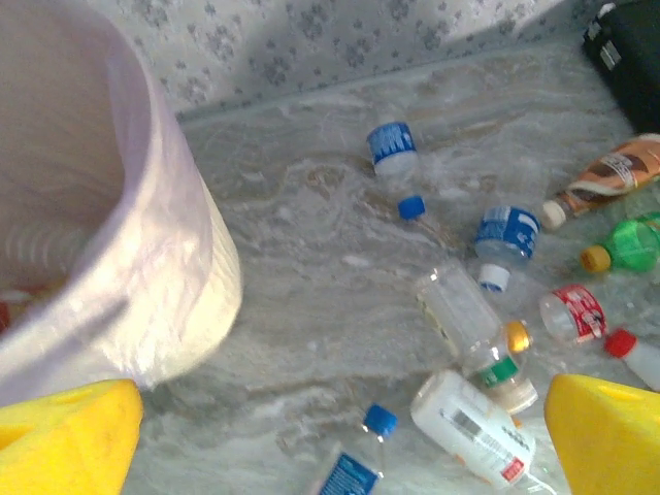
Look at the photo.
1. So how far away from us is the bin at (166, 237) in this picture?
21.5 centimeters.
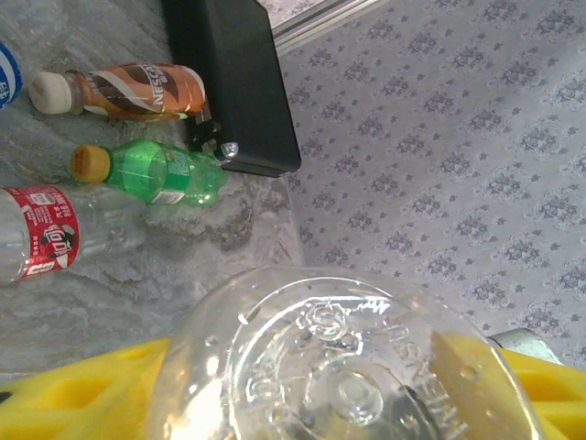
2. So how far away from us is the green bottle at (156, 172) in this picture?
32.4 centimeters.
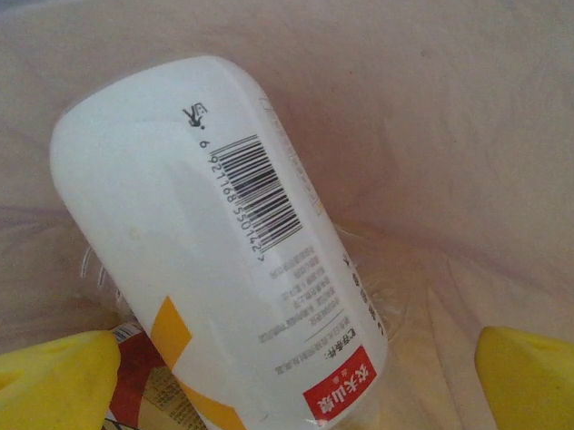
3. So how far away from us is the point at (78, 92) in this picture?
15.6 centimeters.
